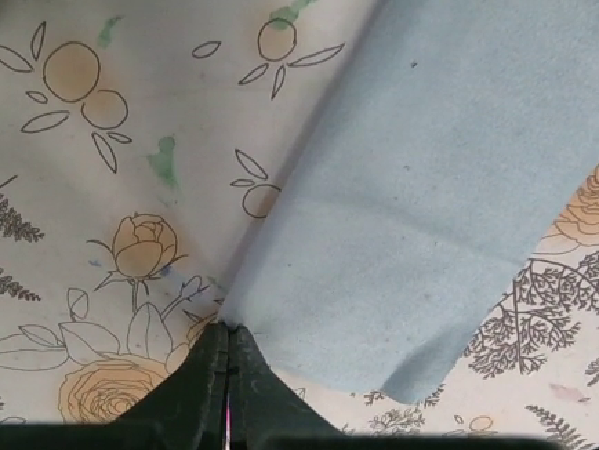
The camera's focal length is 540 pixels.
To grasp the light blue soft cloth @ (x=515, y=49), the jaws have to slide right.
